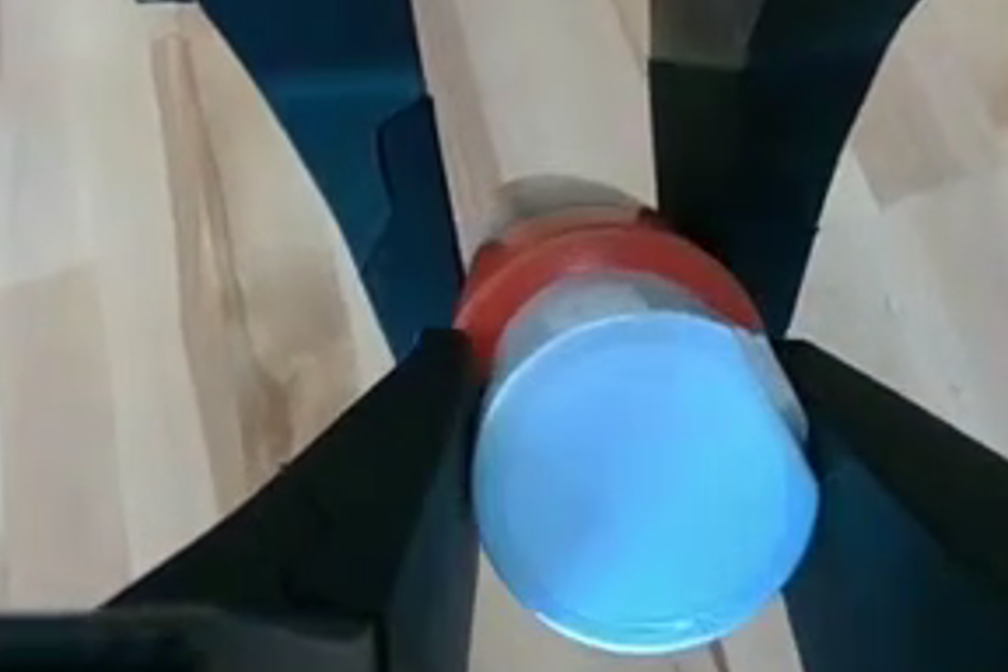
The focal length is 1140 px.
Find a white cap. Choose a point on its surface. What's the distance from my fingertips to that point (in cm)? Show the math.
Where the fingertips would meet: at (622, 384), depth ≈ 11.0 cm
White cap: at (642, 470), depth ≈ 8.6 cm
Ahead = object depth - fingertip depth = 8.6 - 11.0 = -2.4 cm
Right of the fingertips ≈ -0.1 cm
Down from the fingertips ≈ 0.3 cm
Total distance = √(ahead² + right² + down²) = √((-2.4)² + (-0.1)² + 0.3²) = 2.4 cm
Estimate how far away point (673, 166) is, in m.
0.14
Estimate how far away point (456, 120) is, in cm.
40.1
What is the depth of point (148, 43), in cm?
44.1
